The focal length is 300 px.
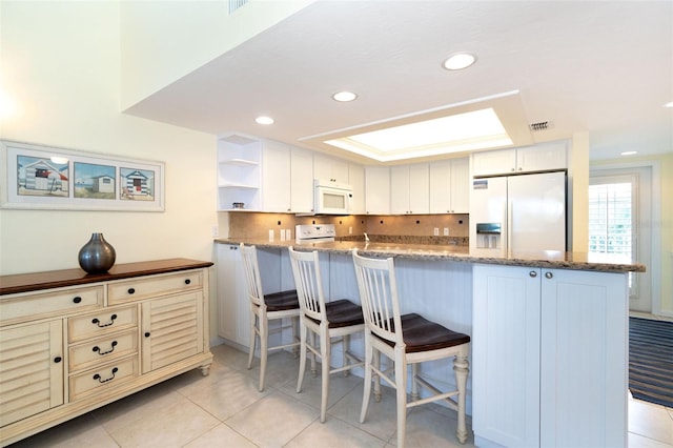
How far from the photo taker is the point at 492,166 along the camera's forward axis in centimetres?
360

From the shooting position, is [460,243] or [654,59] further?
[460,243]

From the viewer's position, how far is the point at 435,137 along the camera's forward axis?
3.81 metres

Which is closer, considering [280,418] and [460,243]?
[280,418]

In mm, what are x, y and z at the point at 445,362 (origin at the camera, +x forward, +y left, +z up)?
(2055, -742, -943)

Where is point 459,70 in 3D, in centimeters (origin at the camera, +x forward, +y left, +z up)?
(178, -72, 90)

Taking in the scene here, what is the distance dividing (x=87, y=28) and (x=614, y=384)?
398 centimetres

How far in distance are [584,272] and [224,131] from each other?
3059 mm

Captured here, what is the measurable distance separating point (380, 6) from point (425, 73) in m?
0.64

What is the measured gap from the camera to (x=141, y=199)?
8.56 ft

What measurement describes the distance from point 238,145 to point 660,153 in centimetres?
558

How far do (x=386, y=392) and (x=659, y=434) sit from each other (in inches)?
63.7

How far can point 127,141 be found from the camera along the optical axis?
253 cm

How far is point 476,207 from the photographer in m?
3.64

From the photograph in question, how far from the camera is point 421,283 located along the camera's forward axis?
82.7 inches

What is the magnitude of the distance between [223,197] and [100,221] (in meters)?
1.12

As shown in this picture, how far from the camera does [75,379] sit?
181 cm

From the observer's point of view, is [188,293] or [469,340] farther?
[188,293]

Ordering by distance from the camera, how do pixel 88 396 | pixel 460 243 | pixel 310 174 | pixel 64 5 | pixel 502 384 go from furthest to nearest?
1. pixel 460 243
2. pixel 310 174
3. pixel 64 5
4. pixel 88 396
5. pixel 502 384

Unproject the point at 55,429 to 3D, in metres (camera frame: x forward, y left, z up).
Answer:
(1.87, 1.74, -1.27)

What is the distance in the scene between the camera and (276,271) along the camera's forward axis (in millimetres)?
3012

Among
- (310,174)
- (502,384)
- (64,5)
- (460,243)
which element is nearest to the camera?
(502,384)

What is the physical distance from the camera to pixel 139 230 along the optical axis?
261 centimetres
